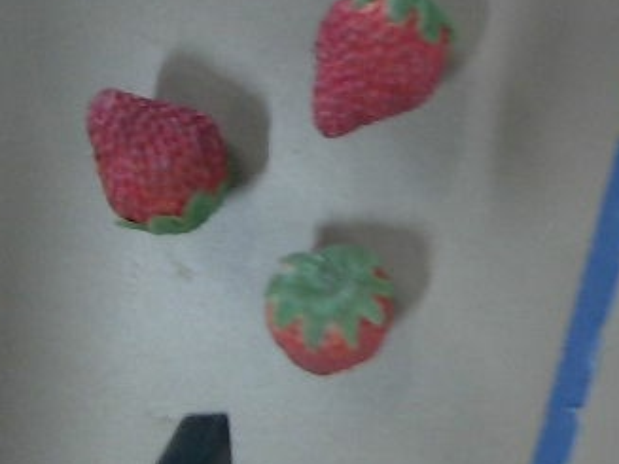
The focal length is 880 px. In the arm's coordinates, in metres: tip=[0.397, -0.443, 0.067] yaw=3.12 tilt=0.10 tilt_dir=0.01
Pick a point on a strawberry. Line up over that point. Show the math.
Strawberry: at (383, 36)
Going straight down, the gripper lands at: (502, 305)
Offset right in the image ≈ -0.025 m
Offset up in the image ≈ 0.071 m
Image right, in the arm's axes = (cos(yaw), sin(yaw)) = (cos(3.12), sin(3.12)) = (-1.000, 0.022)
Image up, in the arm's axes = (-sin(yaw), cos(yaw)) = (-0.022, -1.000)
Move = offset right × image right + offset up × image up = -0.025 × (-1.000, 0.022) + 0.071 × (-0.022, -1.000) = (0.023, -0.072) m
Goal = tip + move = (0.397, -0.443) + (0.023, -0.072) = (0.420, -0.515) m
Distance to move = √(0.023² + (-0.072)²) = 0.076 m
Lined up to begin with (within 0.02 m)? 0.076 ≥ 0.02, so no
